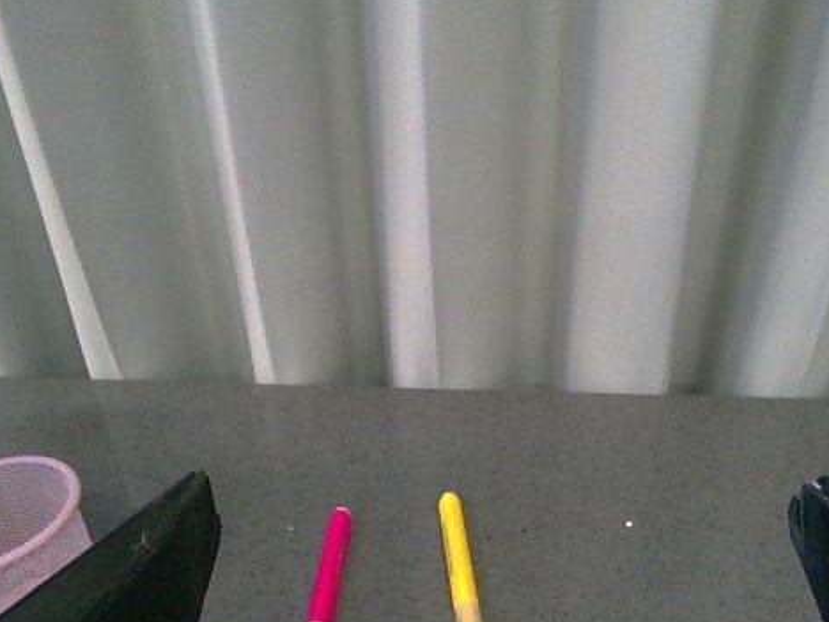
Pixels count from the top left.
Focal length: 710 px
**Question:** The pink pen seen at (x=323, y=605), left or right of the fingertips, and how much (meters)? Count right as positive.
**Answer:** -0.077

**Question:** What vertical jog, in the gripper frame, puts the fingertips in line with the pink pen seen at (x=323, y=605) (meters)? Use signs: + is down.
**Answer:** +0.284

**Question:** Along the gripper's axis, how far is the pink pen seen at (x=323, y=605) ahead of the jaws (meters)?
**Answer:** 0.213

